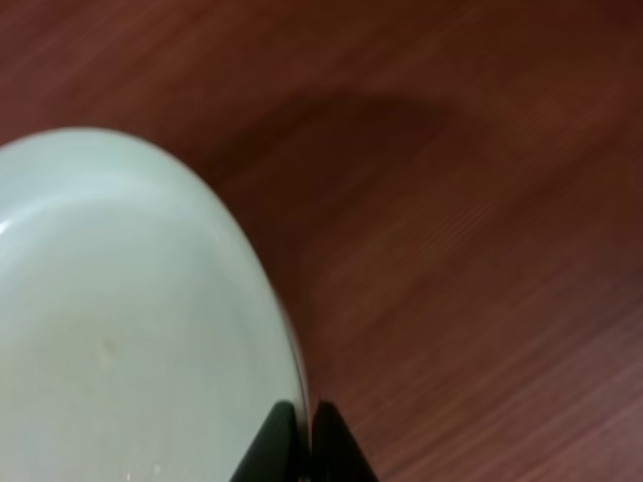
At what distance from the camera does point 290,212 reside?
21.7 cm

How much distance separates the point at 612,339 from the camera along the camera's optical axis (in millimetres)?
197

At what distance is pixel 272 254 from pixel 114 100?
0.363 feet

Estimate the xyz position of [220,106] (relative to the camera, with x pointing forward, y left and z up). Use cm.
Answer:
(22.7, 4.8, 6.3)

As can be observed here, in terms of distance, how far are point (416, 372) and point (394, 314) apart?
2.6cm

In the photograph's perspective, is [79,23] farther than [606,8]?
Yes

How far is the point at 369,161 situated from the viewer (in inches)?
8.52

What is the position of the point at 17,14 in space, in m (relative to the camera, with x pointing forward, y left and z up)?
(0.246, 0.159, 0.119)

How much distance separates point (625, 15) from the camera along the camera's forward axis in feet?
0.701

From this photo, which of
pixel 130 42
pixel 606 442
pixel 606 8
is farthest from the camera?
pixel 130 42

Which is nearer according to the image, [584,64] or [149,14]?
[584,64]

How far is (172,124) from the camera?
0.229m

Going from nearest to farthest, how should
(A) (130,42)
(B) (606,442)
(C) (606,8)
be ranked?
(B) (606,442) < (C) (606,8) < (A) (130,42)

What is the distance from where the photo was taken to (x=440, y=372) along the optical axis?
20.2 centimetres

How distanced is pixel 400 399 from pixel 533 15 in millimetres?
177

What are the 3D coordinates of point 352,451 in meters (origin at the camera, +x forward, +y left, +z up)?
(0.071, -0.005, -0.031)

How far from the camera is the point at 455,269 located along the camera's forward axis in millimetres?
207

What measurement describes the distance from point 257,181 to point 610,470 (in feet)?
0.614

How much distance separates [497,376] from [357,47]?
0.157 m

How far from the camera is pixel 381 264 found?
0.210 meters

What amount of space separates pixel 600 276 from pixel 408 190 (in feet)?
0.282

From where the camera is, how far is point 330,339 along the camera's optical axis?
20.9 centimetres
